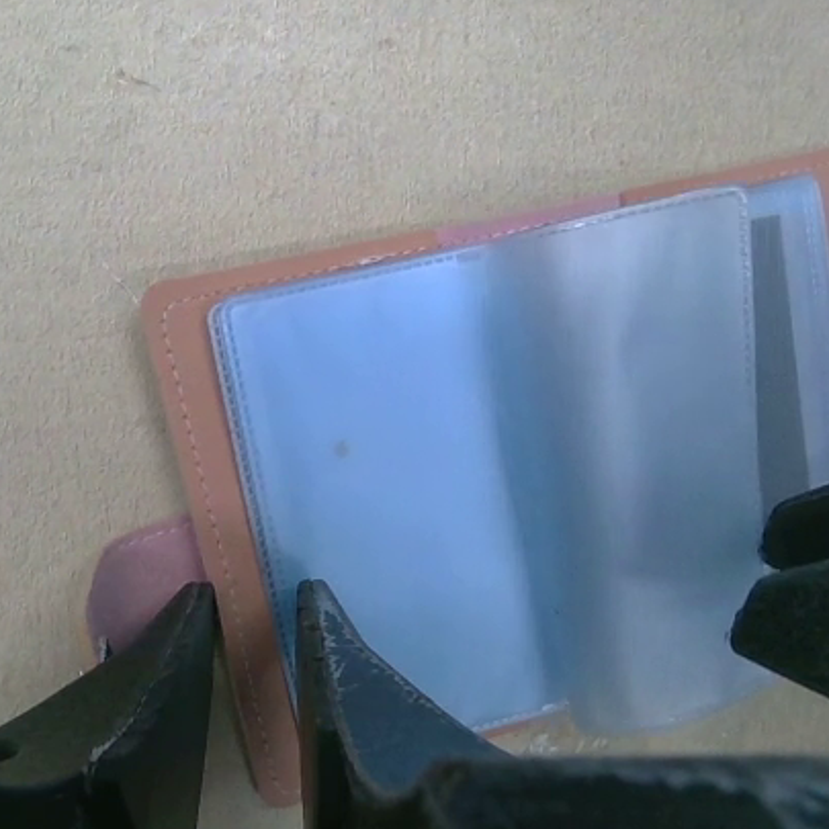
How far apart sideways are the gripper tips and the card holder @ [183, 416], and in what direction, in cm?
-> left 1.3 cm
Tell me how far into the scene the card holder @ [183, 416] sits, measured from the camera.
[1] 8.8 cm [2] 14.6 cm
-> 2
